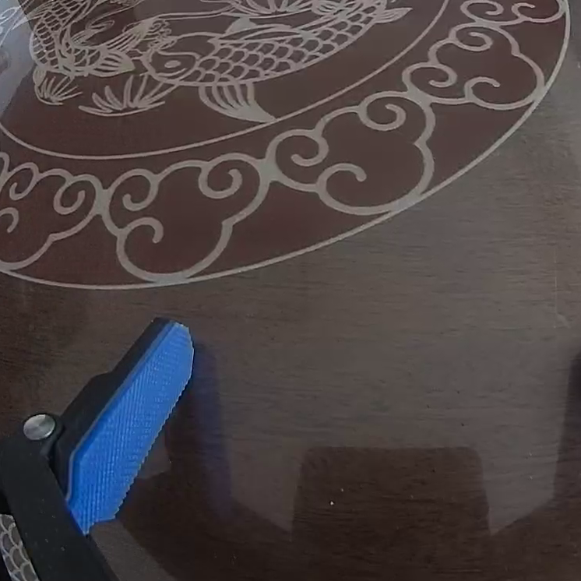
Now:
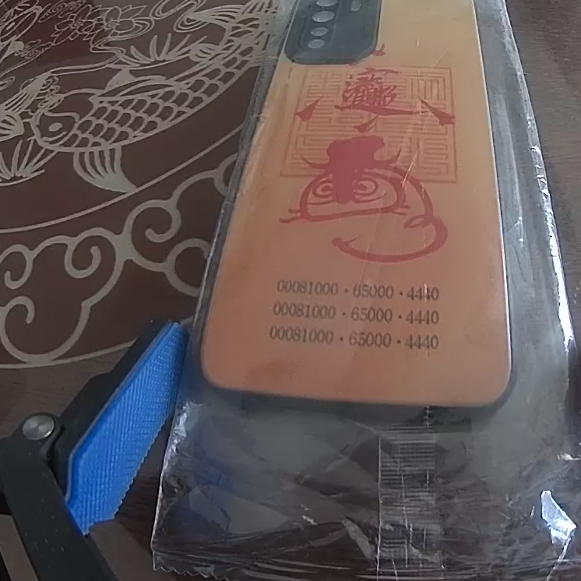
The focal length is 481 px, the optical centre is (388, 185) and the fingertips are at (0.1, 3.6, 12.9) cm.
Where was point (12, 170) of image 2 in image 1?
[124, 101]
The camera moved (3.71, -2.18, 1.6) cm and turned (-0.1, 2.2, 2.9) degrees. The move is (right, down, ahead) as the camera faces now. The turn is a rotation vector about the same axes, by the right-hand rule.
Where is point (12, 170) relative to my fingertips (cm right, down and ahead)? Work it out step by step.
Match in image 1: (124, 101)
Lens distortion: too large to triangulate
Depth by eye ~ 14.8 cm
Right of the camera ~ -15.0 cm
Down from the camera ~ -0.6 cm
Offset = (right, down, depth) - fingertips = (-15.0, -0.6, 14.8) - (0.1, 3.6, 12.9) = (-15.1, -4.2, 1.9) cm
Between the fingers? no
